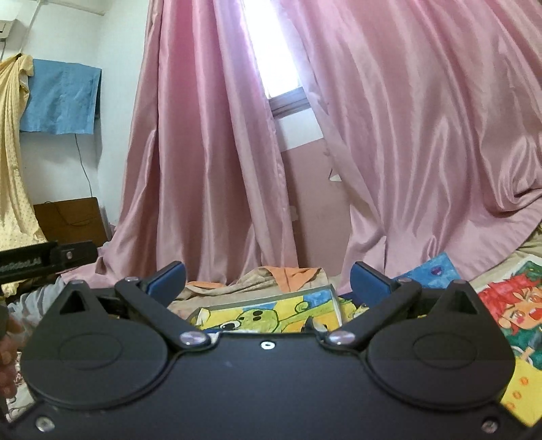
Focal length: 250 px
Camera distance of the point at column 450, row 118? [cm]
The camera is 55.7 centimeters from the point at column 450, row 118.

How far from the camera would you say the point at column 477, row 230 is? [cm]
About 56.5 centimeters from the camera.

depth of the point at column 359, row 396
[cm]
It's about 4.2 centimeters away.

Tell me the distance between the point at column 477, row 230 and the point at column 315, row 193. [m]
0.533 meters

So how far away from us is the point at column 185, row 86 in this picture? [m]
The depth is 0.803 meters.

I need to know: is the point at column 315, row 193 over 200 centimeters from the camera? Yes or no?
no

